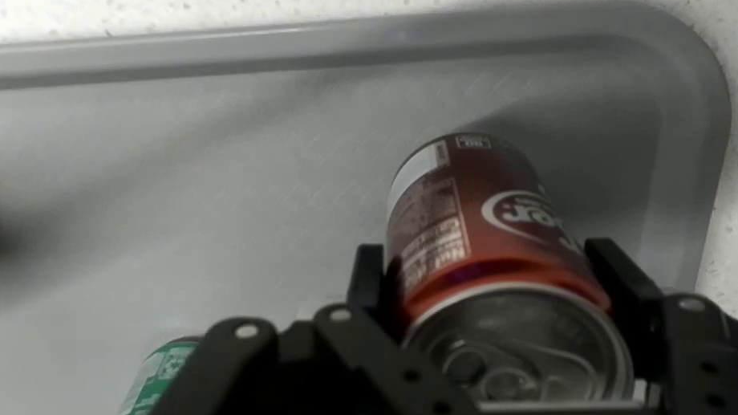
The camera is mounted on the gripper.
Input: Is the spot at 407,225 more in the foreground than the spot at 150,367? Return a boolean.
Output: True
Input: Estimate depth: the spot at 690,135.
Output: 235mm.
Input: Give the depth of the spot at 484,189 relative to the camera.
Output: 160mm.
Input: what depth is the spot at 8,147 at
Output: 253mm.
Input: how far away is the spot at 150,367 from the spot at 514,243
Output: 217mm.
